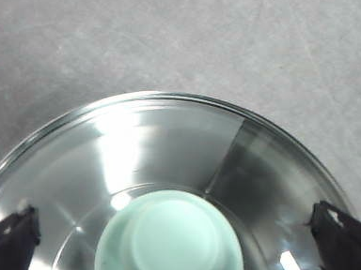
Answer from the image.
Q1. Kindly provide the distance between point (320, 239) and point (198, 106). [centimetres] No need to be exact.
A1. 10cm

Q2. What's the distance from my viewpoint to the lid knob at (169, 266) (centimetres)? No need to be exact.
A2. 13cm

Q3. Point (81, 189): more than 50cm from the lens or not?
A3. no

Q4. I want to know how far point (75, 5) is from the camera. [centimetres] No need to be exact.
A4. 40cm

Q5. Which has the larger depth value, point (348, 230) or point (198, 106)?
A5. point (198, 106)

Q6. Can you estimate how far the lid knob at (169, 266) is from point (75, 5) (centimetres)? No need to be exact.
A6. 33cm

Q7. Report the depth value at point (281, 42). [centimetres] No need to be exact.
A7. 40cm

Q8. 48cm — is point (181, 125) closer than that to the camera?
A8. yes

